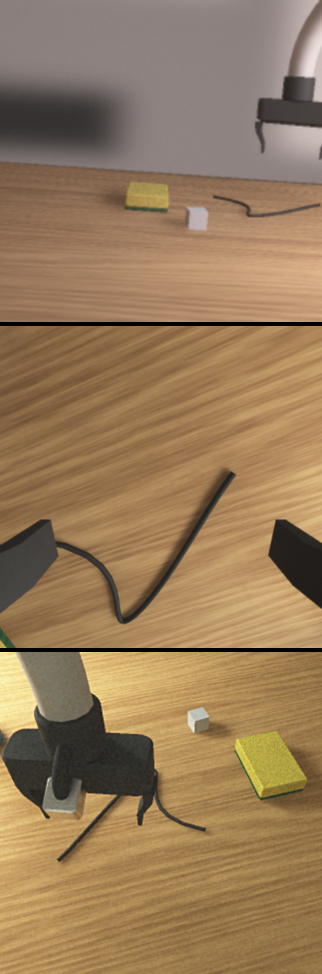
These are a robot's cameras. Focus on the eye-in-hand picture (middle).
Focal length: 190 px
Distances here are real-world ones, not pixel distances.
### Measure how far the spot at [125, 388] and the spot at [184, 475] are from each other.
Approx. 9.1 cm.

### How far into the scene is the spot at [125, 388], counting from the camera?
Approx. 16.7 cm.

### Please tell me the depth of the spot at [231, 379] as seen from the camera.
Approx. 16.3 cm.

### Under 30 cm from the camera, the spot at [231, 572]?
Yes.

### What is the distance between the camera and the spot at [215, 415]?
Approx. 17.0 cm.

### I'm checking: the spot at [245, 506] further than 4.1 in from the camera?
Yes.

